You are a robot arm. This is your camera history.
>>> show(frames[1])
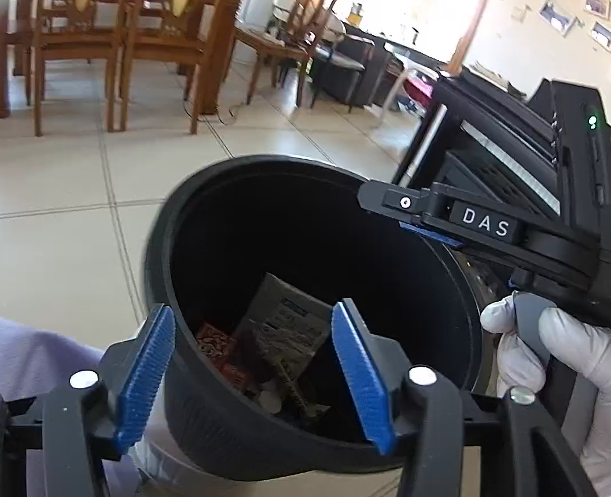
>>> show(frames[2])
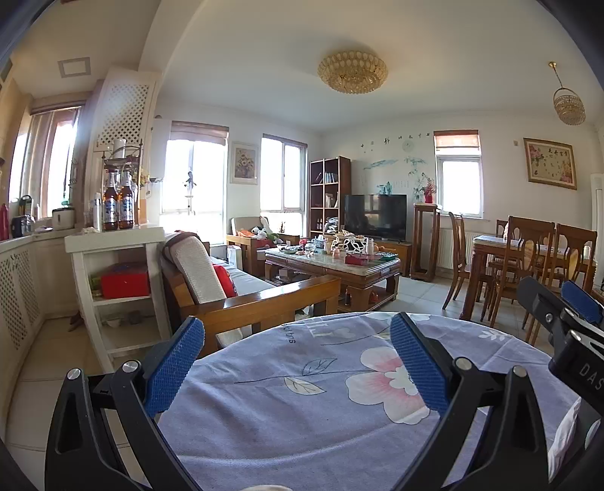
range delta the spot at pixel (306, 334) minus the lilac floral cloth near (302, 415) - 0.18 metres.
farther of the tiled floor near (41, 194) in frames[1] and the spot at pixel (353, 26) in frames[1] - The spot at pixel (353, 26) in frames[1].
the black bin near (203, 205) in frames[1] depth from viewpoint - 0.28 metres.
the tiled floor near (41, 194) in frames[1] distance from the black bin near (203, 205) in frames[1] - 1.24 metres.
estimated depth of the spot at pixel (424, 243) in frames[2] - 3.26 metres.
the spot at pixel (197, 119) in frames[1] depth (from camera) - 1.79 metres.
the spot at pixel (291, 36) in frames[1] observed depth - 2.43 metres.
